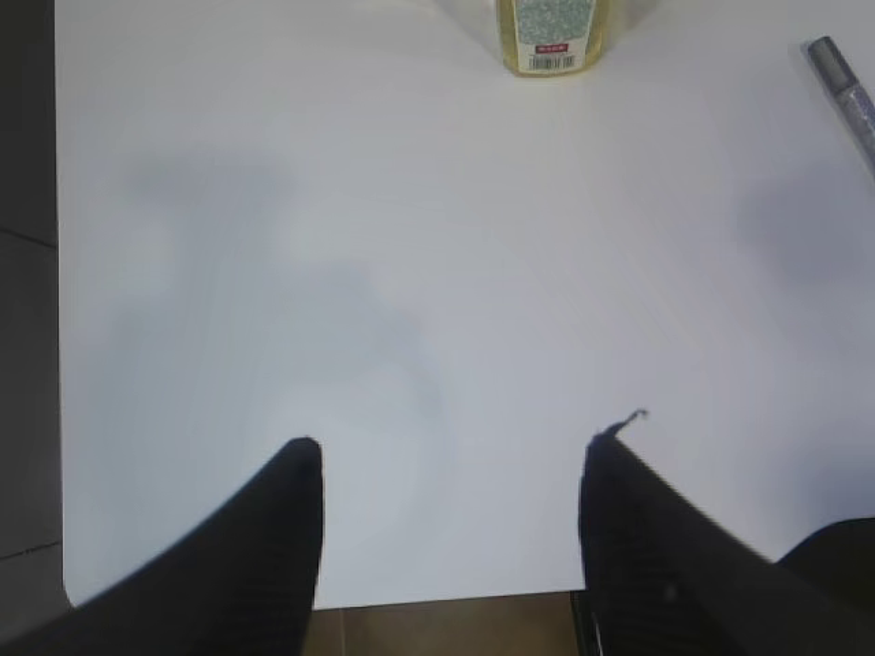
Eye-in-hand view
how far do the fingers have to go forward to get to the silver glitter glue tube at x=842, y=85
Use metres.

0.299 m

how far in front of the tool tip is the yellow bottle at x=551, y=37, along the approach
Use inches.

11.5 in

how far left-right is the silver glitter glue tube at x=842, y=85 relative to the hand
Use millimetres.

right: 222 mm

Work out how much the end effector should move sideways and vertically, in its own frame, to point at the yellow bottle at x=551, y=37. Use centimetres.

right: 5.7 cm; up: 7.7 cm

